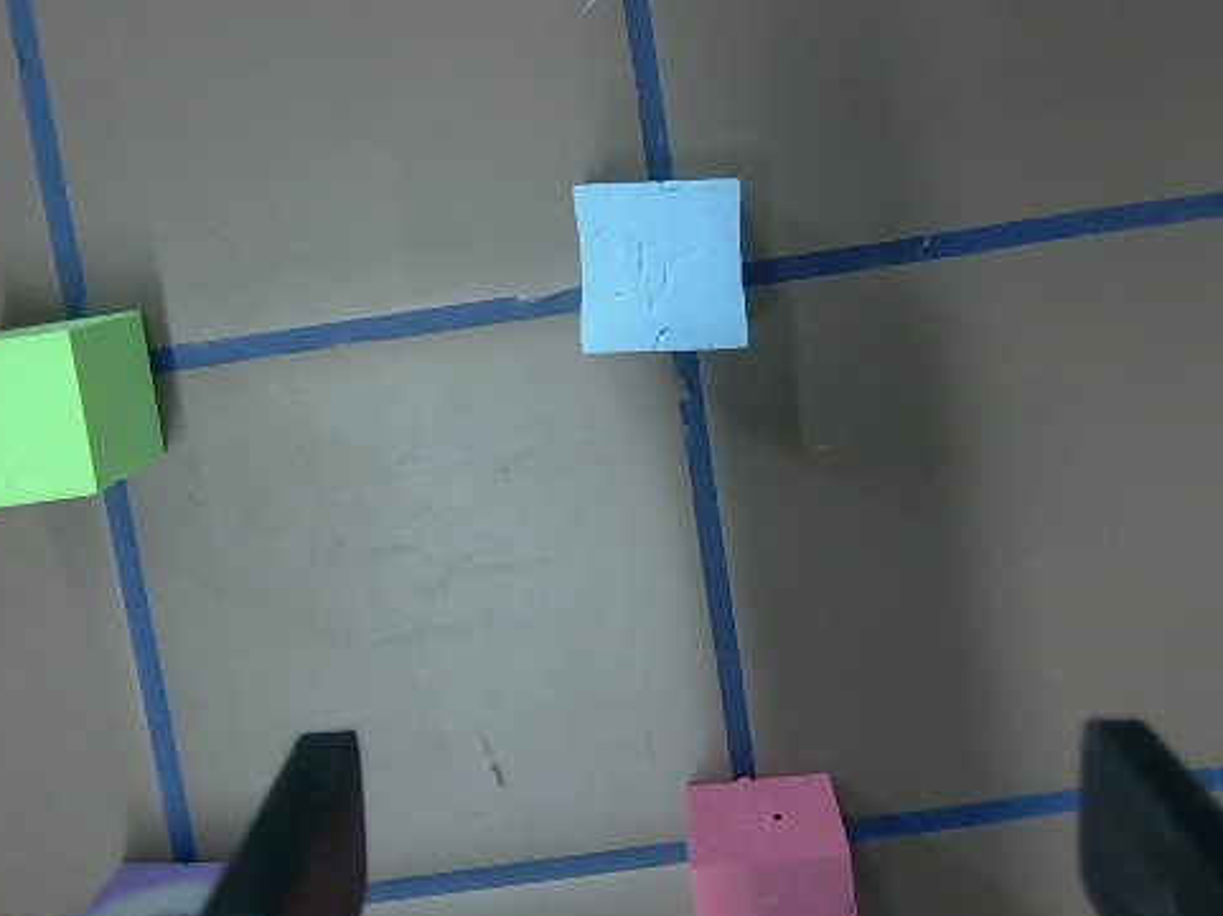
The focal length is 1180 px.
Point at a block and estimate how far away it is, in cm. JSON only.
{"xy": [31, 413], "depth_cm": 42.1}
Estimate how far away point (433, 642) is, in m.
0.482
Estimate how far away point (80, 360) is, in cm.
42.4
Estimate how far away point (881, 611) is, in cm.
47.6
